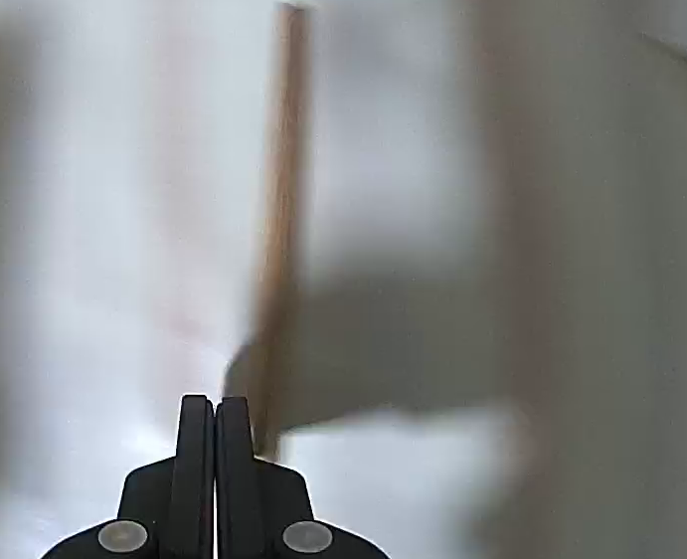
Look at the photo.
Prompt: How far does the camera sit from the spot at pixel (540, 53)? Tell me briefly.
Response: About 12.9cm.

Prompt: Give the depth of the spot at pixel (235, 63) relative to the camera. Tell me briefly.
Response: About 12.9cm.

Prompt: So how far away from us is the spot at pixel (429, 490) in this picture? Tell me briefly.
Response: 12.7cm.

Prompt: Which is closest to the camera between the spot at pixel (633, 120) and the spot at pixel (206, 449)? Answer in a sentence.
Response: It looks like the spot at pixel (206, 449) is nearer.

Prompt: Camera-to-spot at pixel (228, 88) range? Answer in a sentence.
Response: That's 12.9cm.

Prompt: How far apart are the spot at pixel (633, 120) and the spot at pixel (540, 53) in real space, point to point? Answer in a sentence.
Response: I get 2.7cm.

